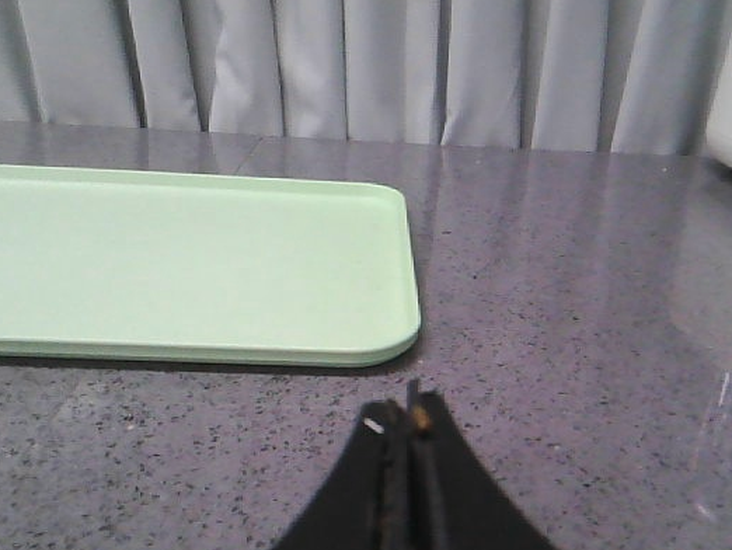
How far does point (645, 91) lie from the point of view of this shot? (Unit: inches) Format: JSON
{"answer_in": 28.1}
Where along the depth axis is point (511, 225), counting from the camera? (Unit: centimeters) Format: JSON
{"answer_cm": 50.8}
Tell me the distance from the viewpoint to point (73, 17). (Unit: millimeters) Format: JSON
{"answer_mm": 707}
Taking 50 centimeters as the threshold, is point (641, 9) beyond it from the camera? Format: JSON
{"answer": true}
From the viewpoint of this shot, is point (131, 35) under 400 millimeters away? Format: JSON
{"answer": false}
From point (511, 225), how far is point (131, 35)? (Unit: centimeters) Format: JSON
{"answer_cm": 46.3}
